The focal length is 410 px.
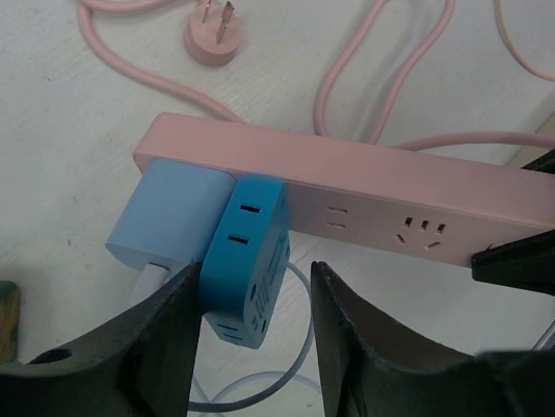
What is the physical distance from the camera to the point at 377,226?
16.9cm

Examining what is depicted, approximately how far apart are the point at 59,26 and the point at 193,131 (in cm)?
15.7

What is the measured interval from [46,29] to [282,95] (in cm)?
15.9

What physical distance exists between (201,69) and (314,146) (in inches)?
5.92

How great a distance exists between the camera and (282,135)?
0.552 feet

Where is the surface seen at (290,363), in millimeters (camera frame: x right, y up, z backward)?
(9, -110, -289)

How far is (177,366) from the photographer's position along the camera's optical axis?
0.348 feet

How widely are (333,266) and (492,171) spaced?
161mm

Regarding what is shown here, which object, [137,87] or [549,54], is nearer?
[137,87]

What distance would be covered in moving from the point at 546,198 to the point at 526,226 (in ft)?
0.048

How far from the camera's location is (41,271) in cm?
25.0

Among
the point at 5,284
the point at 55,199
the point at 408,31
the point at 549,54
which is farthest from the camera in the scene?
the point at 549,54

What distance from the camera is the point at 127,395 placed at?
0.233 ft

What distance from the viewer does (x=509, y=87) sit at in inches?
13.51

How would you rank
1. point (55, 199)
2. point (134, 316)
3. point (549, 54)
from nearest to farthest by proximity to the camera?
point (134, 316) < point (55, 199) < point (549, 54)

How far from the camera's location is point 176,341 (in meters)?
0.105

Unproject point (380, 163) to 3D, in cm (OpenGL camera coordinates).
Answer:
(4.1, 1.8, -15.8)

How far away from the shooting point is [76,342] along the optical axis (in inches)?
3.20

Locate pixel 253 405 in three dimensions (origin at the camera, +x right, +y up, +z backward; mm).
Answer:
(-17, -136, -282)

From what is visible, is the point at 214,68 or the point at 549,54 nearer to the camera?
the point at 214,68

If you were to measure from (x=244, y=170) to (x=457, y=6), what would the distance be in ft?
0.933

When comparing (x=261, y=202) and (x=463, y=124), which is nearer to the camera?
(x=261, y=202)

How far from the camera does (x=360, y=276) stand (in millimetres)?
304
